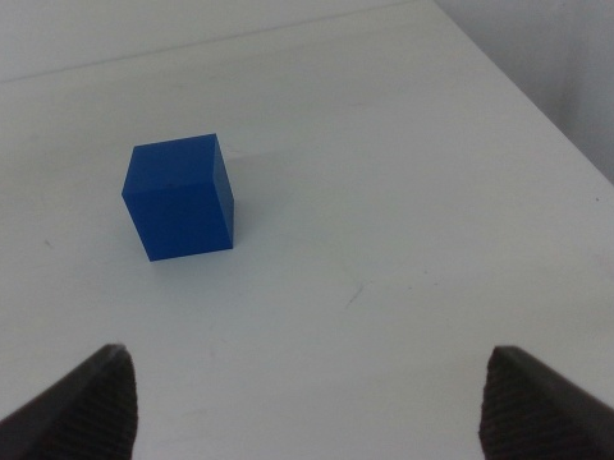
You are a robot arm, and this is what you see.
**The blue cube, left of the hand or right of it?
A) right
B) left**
B

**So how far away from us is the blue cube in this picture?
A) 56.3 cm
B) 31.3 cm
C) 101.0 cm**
B

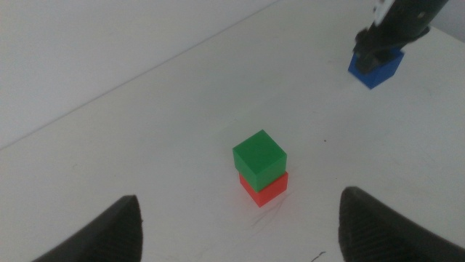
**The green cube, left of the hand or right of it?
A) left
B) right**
B

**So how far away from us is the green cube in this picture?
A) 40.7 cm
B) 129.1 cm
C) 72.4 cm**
A

